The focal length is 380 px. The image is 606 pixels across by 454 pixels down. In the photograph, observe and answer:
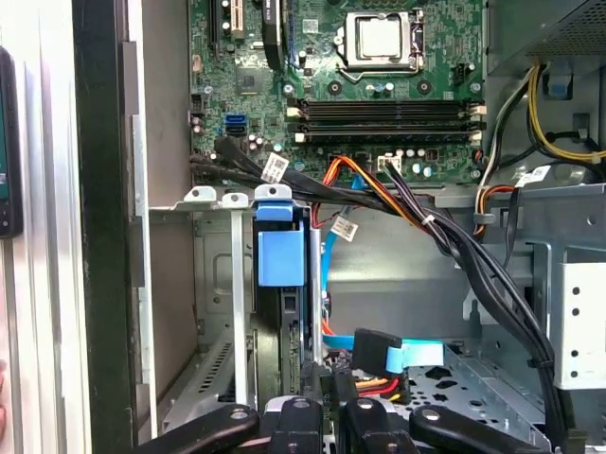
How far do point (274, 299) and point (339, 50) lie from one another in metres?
0.23

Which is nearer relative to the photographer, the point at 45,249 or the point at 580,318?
the point at 580,318

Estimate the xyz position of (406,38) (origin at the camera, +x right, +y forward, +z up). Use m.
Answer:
(0.085, 0.307, 0.159)

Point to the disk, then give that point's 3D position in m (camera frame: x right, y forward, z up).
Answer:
[281,256], at (-0.010, 0.178, -0.012)

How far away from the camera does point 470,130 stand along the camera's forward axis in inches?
11.75

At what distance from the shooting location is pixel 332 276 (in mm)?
337

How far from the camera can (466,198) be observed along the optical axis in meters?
0.32

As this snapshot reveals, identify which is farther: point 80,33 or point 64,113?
point 64,113

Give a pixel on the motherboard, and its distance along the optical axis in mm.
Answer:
(379, 94), 312 mm

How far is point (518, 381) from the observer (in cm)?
27.0

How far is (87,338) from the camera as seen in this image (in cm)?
16.2

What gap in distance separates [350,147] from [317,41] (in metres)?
0.09

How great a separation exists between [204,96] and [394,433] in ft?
0.94

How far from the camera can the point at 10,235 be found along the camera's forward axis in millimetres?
325

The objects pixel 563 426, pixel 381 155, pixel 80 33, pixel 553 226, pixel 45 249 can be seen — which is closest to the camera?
pixel 80 33

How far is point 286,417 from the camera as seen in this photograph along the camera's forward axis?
106mm

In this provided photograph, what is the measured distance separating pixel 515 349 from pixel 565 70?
9.26 inches

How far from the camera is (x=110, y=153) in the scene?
6.20 inches

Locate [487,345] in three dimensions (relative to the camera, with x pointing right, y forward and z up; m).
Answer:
(0.157, 0.317, -0.098)
